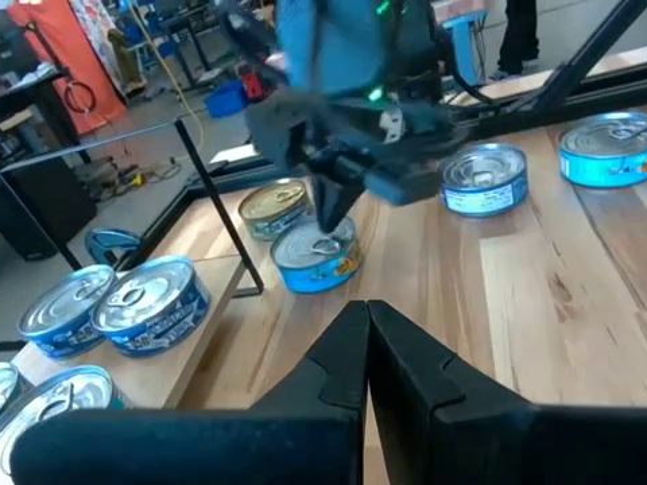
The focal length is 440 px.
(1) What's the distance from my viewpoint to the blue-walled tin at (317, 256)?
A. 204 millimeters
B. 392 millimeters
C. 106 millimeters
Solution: B
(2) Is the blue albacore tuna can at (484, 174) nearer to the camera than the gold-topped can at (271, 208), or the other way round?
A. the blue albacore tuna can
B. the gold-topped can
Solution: A
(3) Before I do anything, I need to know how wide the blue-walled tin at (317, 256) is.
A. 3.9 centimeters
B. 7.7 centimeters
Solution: B
